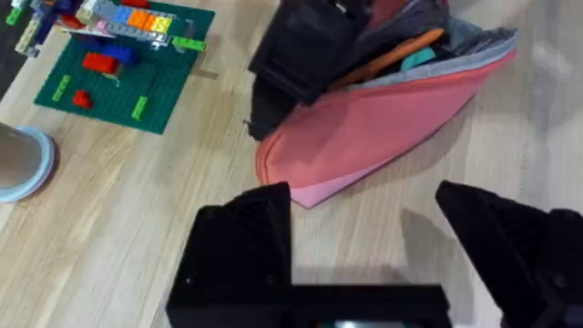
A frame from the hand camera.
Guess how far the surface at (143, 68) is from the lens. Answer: Close to 365 mm.
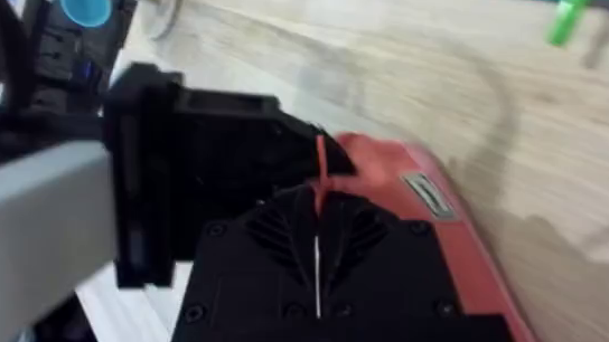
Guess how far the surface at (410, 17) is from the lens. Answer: Close to 308 mm.
